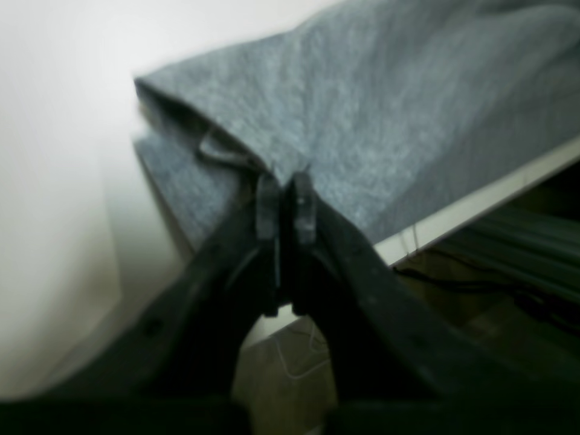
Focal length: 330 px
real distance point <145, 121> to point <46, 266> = 0.08 m
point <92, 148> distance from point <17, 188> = 0.04 m
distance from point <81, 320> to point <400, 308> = 0.17 m
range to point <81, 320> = 0.17 m
